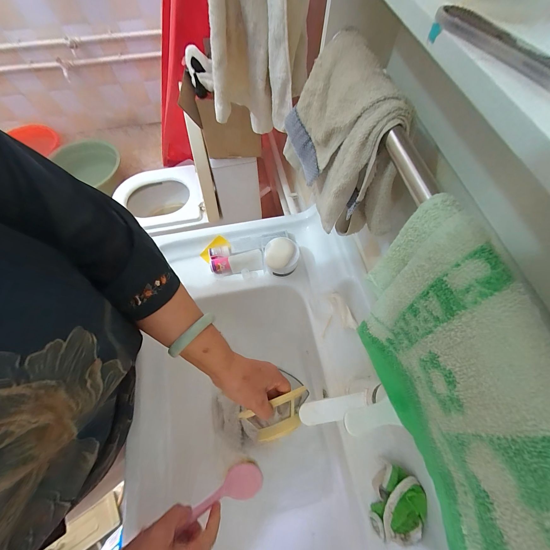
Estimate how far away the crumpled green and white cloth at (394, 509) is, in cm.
36.5
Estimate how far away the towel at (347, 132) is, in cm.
30.0
